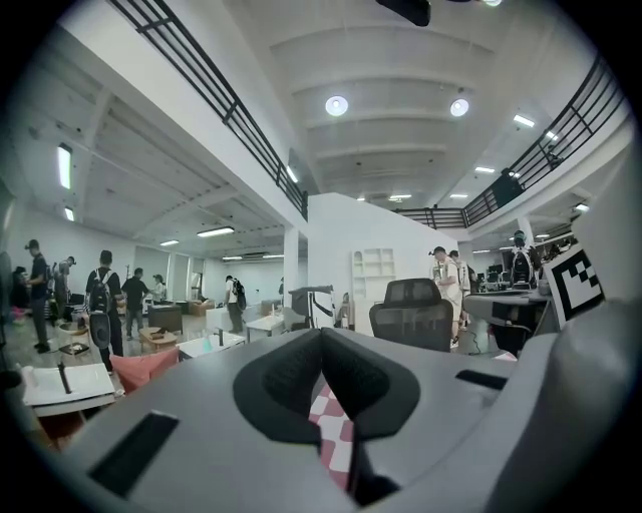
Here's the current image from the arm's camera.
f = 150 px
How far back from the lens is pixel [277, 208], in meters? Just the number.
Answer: 2.550
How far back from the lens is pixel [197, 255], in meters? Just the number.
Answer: 5.535
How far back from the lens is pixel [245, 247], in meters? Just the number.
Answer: 5.836
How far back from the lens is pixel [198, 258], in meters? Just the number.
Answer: 5.601
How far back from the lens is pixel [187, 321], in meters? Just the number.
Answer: 4.188
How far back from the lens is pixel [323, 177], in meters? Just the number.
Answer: 7.193
